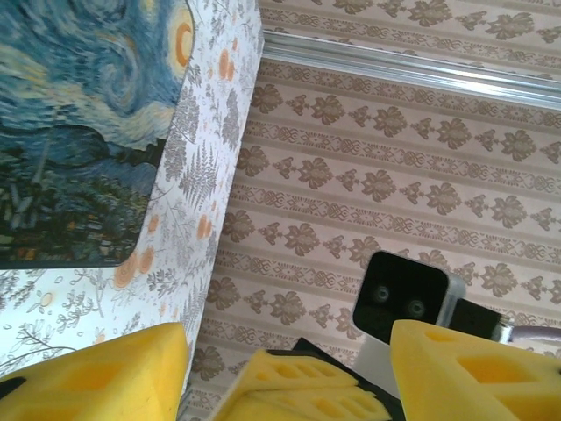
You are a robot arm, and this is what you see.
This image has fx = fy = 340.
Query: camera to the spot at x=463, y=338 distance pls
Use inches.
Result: 3.0
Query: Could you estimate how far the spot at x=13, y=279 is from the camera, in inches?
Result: 7.4
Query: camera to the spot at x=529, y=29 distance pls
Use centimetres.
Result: 57.1
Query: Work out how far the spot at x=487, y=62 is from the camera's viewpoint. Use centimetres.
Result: 67.4
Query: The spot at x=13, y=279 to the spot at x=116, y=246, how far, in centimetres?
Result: 9.2
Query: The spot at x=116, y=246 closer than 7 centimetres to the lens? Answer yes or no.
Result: no
